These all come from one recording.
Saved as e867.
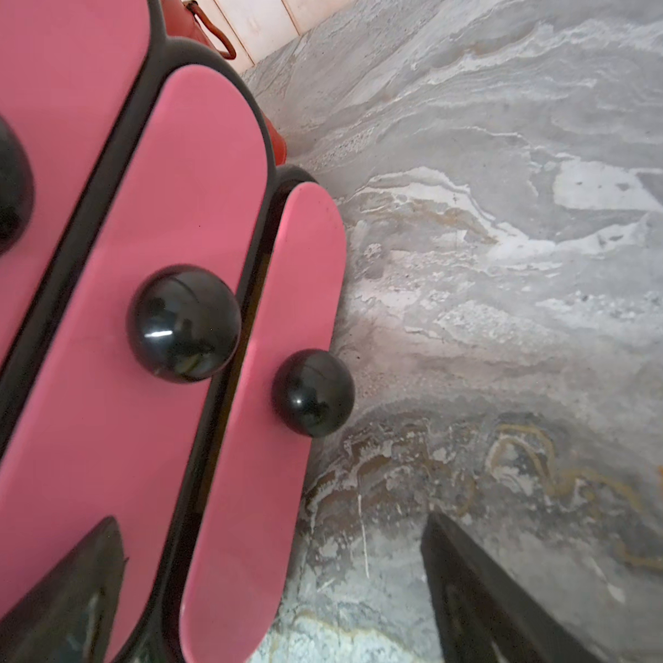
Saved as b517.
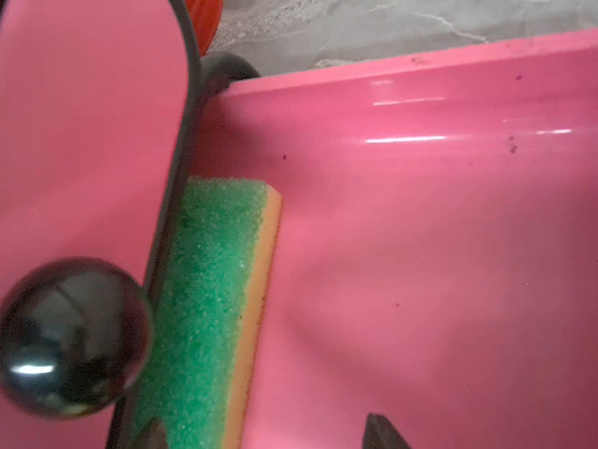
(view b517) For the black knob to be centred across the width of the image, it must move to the right.
